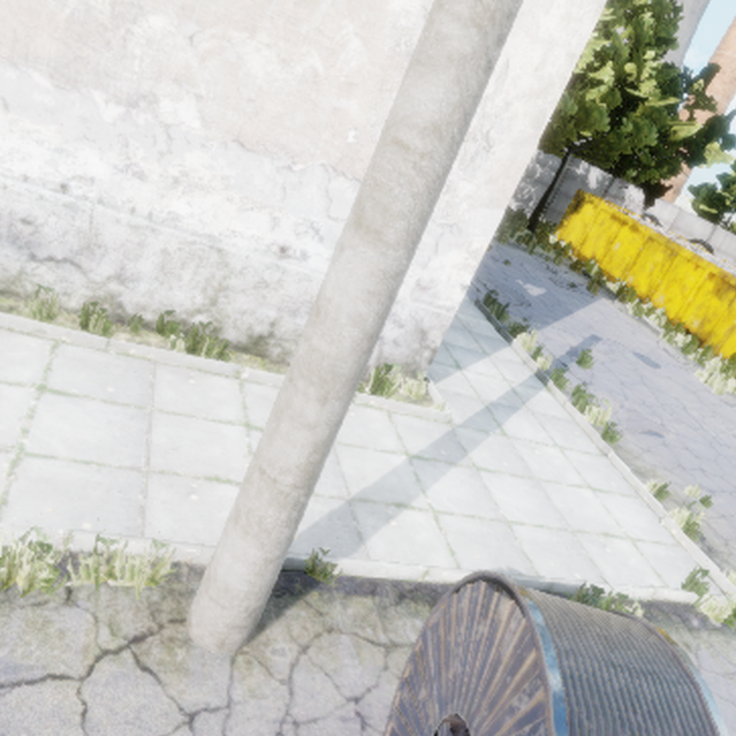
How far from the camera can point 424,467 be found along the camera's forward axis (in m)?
7.86

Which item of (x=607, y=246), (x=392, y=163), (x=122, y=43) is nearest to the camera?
(x=392, y=163)

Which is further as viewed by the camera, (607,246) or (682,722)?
(607,246)

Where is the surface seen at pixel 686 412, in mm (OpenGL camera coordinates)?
(7313, -1030, -14292)

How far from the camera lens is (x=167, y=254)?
780 cm

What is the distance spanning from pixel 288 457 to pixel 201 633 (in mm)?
1613

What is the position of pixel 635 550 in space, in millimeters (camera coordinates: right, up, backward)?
(3441, -2338, -8013)

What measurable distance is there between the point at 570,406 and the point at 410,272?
14.9 ft

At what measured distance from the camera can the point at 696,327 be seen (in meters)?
21.8

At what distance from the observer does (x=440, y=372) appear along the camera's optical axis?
35.2 feet

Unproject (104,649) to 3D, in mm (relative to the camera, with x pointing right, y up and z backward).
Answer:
(-1696, -1841, -4343)

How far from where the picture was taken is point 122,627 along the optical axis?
4.53 metres

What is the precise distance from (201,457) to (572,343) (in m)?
11.4

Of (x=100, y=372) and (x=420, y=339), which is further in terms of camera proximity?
(x=420, y=339)

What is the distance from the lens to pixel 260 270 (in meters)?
8.14

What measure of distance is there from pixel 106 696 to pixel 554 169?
3359 cm

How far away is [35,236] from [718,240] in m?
31.3

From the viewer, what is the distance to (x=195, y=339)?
798cm

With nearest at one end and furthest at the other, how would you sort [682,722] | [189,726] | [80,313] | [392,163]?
[682,722] < [392,163] < [189,726] < [80,313]

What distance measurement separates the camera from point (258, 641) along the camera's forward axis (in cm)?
481

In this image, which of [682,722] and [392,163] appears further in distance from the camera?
[392,163]

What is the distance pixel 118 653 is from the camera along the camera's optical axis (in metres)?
4.35

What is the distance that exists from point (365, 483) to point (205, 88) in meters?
4.52
